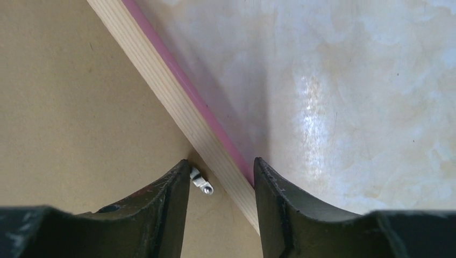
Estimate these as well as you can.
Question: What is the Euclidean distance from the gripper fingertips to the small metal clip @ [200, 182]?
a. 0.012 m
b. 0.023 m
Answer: b

